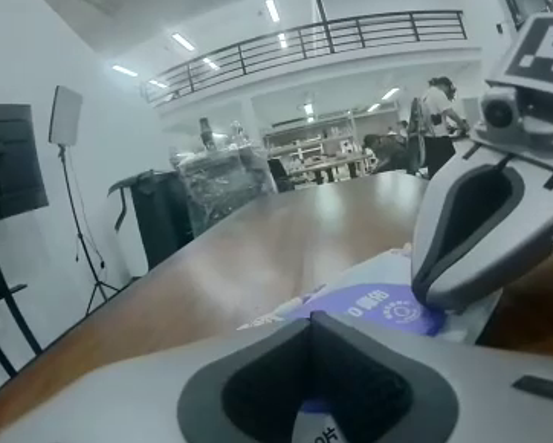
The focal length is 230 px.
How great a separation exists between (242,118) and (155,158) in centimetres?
246.1

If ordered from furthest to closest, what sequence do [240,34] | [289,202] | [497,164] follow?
[240,34] > [289,202] > [497,164]

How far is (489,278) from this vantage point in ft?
0.275

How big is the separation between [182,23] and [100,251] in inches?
230.00

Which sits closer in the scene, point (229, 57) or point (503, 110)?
point (503, 110)

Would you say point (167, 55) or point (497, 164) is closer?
point (497, 164)

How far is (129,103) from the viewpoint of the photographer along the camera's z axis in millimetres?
2529

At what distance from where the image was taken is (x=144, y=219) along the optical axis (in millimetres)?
1779

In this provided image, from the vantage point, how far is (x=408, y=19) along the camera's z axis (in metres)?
3.537

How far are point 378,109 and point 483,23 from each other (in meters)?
3.345

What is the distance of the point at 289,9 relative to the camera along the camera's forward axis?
460.4 centimetres

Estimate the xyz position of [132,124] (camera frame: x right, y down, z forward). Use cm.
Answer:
(-184.1, -117.5, 257.2)

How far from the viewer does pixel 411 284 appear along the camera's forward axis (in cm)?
11.9

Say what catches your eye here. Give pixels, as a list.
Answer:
- purple lid (373, 310)

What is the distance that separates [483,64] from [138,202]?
687.1 cm

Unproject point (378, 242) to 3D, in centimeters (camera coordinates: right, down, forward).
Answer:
(14.0, 3.0, 30.1)

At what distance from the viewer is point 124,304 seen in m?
0.285

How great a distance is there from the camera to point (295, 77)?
13.737ft
